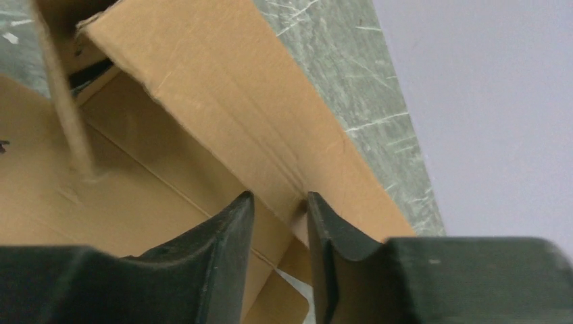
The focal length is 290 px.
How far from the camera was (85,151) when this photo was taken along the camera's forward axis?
23.1cm

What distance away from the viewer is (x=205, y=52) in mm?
114

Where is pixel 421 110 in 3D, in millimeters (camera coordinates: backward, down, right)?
(-517, -89, 229)

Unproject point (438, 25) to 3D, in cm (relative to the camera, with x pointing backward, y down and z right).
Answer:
(-43.1, -20.1, 21.7)

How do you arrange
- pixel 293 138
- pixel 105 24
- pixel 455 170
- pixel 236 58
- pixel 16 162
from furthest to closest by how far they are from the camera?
pixel 455 170
pixel 16 162
pixel 293 138
pixel 236 58
pixel 105 24

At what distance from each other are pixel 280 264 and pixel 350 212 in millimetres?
201

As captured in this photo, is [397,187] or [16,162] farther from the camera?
[397,187]

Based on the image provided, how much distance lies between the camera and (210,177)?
11.79 inches

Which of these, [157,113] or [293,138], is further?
[157,113]

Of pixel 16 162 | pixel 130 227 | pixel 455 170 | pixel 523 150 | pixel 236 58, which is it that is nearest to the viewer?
pixel 236 58

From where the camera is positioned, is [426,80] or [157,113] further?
[426,80]

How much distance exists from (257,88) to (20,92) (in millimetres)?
202

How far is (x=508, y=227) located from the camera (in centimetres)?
51.5

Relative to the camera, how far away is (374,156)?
466 millimetres

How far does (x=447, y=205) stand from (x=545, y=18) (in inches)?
13.67

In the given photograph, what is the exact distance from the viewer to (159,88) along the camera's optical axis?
104mm

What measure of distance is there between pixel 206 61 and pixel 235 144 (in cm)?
3.5

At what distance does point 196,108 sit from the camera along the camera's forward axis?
0.114m

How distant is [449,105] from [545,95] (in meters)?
0.124

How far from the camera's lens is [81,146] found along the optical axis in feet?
0.739

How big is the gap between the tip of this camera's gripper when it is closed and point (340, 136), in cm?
5.0

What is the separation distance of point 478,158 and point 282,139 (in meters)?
0.474

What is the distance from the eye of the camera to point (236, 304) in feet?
0.298

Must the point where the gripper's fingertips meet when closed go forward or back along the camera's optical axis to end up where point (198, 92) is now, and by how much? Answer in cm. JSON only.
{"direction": "back", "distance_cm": 3.5}

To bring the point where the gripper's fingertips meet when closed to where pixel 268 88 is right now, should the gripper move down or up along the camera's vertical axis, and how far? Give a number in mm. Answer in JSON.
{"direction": "up", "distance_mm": 52}

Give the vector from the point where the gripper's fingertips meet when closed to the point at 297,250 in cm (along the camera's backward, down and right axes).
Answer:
(-19.8, 8.7, 1.3)

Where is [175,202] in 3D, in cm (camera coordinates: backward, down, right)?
(-27.8, 4.0, -11.1)
